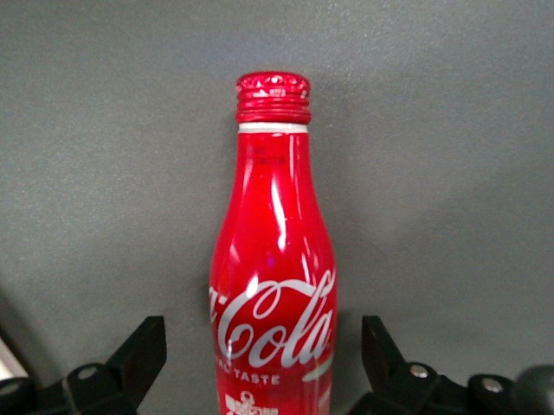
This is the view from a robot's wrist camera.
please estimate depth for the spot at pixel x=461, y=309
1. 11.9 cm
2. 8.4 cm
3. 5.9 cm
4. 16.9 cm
4
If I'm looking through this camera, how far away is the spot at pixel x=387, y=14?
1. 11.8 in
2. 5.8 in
2
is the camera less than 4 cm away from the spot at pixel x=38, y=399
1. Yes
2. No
2
